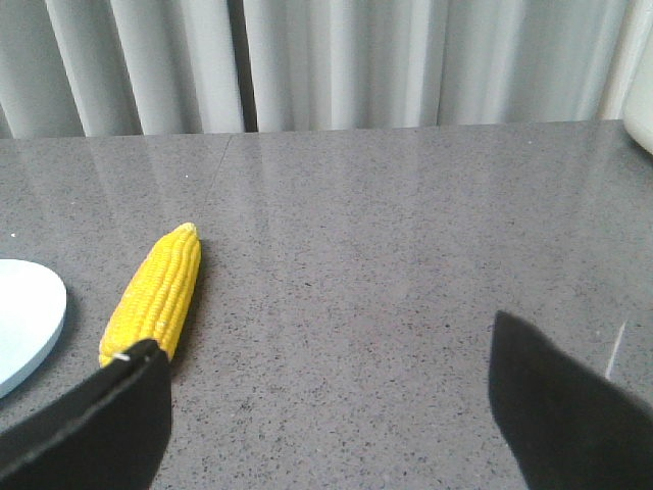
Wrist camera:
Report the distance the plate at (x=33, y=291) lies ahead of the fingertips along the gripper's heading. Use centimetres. It's 29.3 centimetres.
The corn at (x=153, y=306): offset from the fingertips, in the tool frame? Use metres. The gripper should go 0.128 metres left, 0.108 metres down and 0.225 metres forward.
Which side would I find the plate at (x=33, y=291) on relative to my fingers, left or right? Left, as far as I can tell.
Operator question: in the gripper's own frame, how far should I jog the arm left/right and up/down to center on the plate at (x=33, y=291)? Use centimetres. You'd move 25.6 centimetres left and 13.0 centimetres down.
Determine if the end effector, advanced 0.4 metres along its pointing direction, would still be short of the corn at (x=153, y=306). No.
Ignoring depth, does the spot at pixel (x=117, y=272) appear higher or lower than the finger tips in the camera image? In the camera image, the spot at pixel (x=117, y=272) appears higher than the finger tips.
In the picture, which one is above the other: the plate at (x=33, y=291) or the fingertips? The plate at (x=33, y=291) appears above the fingertips in the picture.
